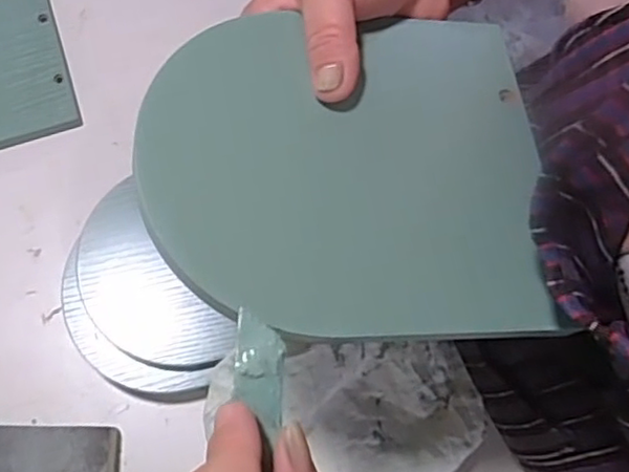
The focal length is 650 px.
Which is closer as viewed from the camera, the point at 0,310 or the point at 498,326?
the point at 498,326

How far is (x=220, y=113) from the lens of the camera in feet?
0.828

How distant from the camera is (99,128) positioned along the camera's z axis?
0.507 meters

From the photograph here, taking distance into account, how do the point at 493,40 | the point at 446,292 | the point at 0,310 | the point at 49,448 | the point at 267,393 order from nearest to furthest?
the point at 267,393 < the point at 446,292 < the point at 493,40 < the point at 49,448 < the point at 0,310

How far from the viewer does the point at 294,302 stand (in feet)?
0.761

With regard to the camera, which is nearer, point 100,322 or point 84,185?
point 100,322

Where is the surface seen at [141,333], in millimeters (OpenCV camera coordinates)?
(-114, 63, 423)

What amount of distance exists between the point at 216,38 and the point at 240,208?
0.077m

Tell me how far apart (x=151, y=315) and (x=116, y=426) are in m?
0.081

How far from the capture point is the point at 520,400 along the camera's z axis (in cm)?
39.5

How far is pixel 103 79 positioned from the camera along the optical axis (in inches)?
20.50

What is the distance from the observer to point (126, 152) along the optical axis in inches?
19.90

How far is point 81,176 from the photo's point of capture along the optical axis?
496mm

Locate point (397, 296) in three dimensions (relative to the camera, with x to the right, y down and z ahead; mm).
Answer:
(30, 22, 246)

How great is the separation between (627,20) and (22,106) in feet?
1.406

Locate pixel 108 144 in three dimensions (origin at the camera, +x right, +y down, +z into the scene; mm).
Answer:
(-166, -74, 506)

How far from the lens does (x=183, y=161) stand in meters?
0.242

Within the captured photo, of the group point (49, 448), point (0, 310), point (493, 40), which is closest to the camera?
point (493, 40)

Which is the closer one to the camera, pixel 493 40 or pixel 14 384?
pixel 493 40

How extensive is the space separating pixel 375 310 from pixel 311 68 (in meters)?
0.103

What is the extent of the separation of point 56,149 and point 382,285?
1.158 ft

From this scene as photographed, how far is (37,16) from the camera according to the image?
52.5 cm

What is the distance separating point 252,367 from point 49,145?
0.353 metres
